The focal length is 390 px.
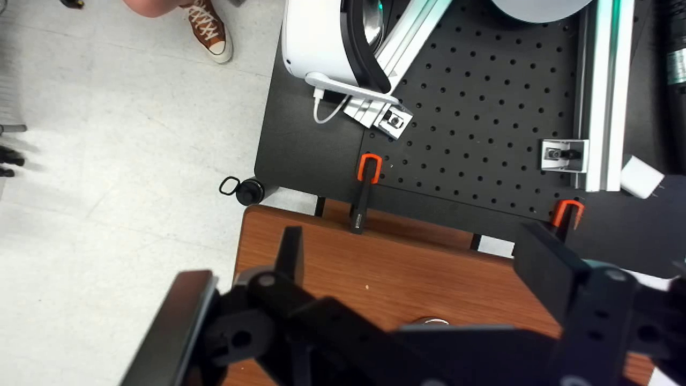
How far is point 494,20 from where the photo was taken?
49.4 cm

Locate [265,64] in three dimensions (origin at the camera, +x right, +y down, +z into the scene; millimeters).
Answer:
(-243, -406, 1232)

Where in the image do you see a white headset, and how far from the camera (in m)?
(321, 48), 0.402 m

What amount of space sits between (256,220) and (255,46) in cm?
85.1

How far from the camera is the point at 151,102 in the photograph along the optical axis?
50.51 inches

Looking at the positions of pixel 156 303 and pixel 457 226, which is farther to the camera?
pixel 156 303

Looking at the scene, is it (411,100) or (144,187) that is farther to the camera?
(144,187)

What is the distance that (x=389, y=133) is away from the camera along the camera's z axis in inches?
20.37

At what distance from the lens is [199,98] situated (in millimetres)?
1270

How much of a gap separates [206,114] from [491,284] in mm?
1059

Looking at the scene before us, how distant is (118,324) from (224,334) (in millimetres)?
1588

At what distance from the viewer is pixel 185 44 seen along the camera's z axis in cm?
124.0

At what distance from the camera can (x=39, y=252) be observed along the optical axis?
1.402m

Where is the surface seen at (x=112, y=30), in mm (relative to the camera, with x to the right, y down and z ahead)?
(-732, -518, 1248)

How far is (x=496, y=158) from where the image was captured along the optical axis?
0.517 metres

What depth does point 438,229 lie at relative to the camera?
593 millimetres

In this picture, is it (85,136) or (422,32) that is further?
(85,136)

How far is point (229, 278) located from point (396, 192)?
991mm
